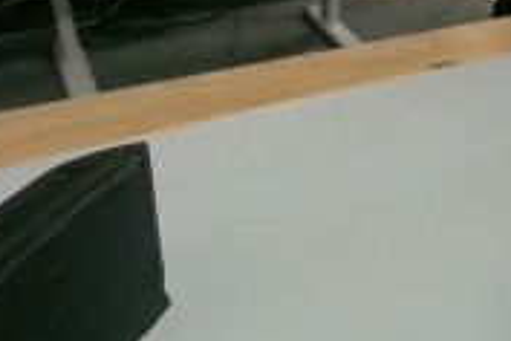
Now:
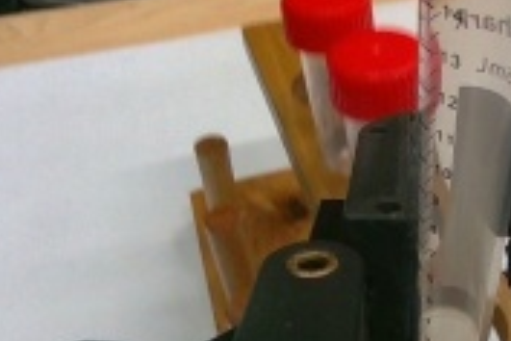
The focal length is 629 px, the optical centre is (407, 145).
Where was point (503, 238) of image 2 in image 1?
out of view
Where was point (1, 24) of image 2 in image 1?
out of view
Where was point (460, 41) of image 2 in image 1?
out of view
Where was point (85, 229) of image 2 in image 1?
out of view
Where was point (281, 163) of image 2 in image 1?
out of view
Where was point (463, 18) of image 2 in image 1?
out of view
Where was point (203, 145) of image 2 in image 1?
out of view
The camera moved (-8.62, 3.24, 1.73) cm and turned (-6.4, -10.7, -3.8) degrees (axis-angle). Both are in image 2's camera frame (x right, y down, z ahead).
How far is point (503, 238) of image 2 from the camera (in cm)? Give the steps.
In image 1: out of view, so can't triangulate
Depth by eye: about 9.1 cm
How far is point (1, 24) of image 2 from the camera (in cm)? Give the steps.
In image 1: out of view, so can't triangulate
Depth by eye: about 40.4 cm
